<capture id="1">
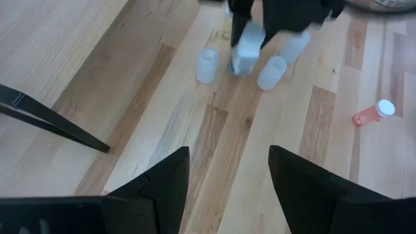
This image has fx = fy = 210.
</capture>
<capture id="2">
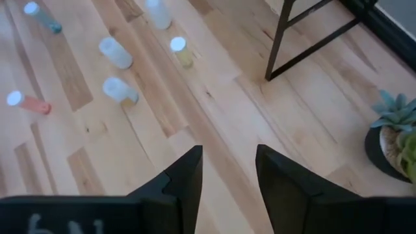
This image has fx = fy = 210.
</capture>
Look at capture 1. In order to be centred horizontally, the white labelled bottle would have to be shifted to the left.
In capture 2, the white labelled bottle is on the left.
